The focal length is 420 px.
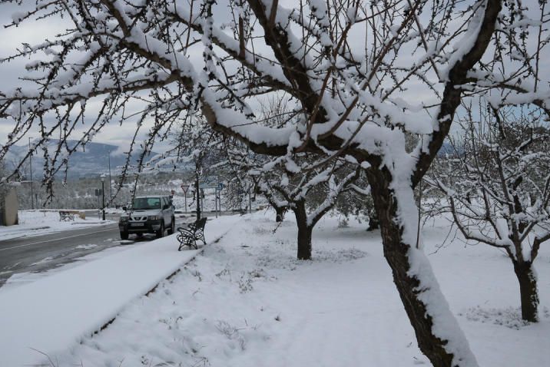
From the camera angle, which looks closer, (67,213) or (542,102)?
(542,102)

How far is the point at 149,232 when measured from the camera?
1853cm

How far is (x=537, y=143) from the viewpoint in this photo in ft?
34.8

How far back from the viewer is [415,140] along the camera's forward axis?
26.2 meters

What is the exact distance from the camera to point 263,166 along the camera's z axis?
121 inches

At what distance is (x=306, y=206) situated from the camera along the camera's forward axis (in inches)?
924

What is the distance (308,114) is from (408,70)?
1426 millimetres

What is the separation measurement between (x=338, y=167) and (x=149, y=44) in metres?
2.10

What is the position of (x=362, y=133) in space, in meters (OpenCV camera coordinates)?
(0.62, -0.36, 3.10)

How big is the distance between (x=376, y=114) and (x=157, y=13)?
5.63 feet

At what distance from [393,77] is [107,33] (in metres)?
2.98

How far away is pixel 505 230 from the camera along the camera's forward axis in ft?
63.2

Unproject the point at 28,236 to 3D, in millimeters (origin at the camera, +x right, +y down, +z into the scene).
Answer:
(-13125, 2788, 21284)

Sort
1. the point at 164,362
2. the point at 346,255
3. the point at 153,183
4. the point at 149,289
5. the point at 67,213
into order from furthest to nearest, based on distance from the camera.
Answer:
the point at 67,213 > the point at 346,255 > the point at 149,289 > the point at 164,362 > the point at 153,183

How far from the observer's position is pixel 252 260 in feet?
43.8

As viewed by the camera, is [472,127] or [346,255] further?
[346,255]

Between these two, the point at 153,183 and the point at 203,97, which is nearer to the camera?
the point at 203,97

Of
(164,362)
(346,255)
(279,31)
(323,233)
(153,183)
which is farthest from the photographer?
(323,233)

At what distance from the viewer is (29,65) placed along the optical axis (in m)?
2.72

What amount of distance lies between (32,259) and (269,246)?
28.2ft

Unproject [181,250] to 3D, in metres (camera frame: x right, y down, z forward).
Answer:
(-2.88, 2.06, 12.72)

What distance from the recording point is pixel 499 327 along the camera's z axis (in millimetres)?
7275

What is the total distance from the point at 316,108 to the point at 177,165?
250 cm
